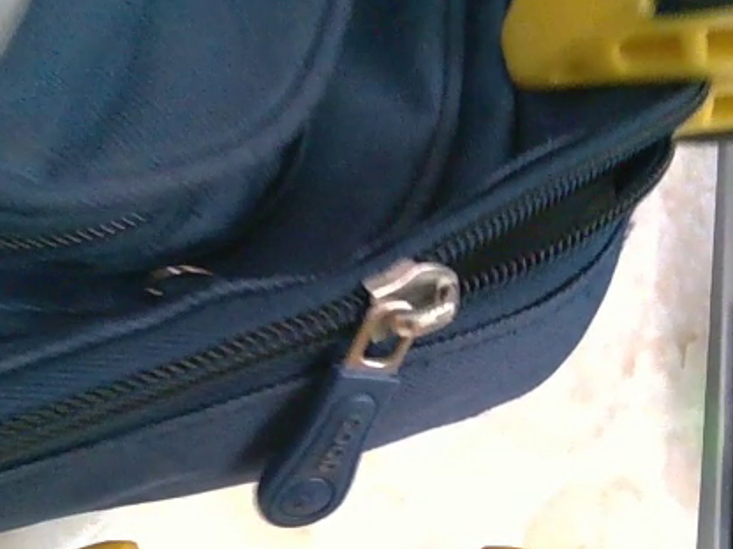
The range from the camera to point (649, 512) is 28.2 cm.
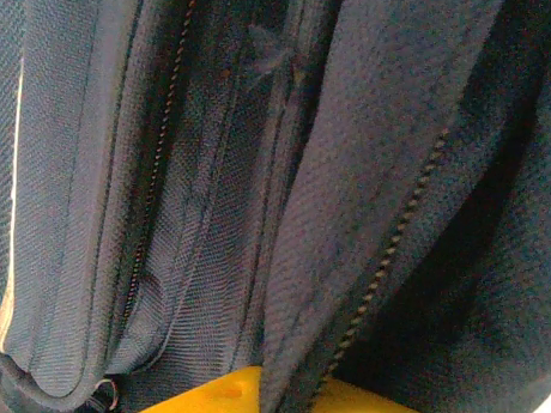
The range from the camera to point (135, 178) is 9.9 cm.
